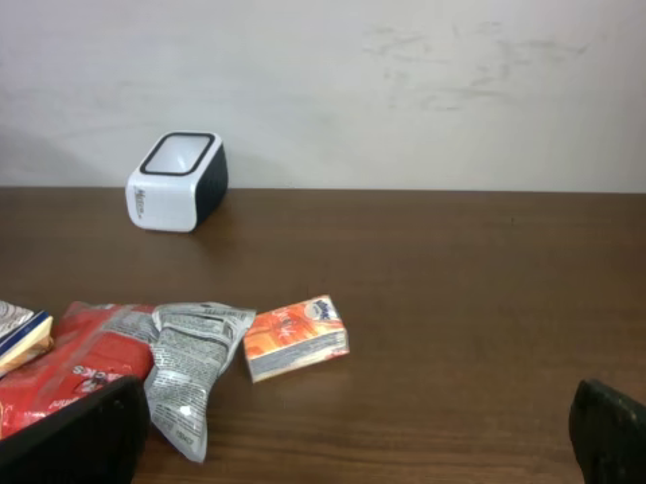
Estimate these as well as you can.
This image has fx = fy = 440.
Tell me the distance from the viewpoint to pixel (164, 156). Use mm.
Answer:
about 546 mm
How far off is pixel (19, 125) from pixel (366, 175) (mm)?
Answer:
about 499 mm
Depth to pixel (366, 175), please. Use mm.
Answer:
about 614 mm
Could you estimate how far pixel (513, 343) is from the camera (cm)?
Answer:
about 33.6 cm
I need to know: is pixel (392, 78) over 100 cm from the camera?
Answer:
nope
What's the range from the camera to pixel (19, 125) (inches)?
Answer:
about 25.6 in
